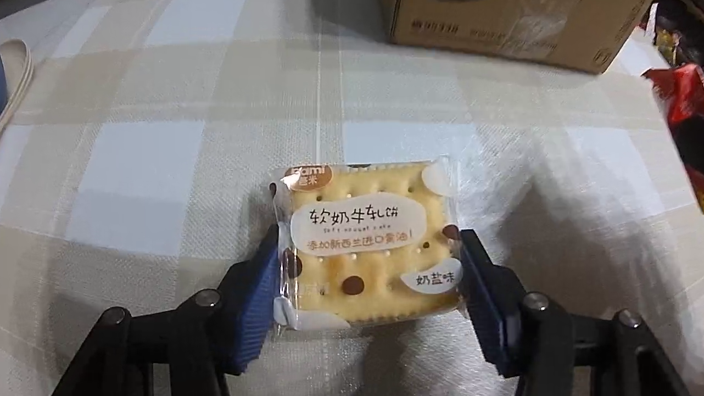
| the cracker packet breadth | 6.2 centimeters |
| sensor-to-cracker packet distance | 11.1 centimeters |
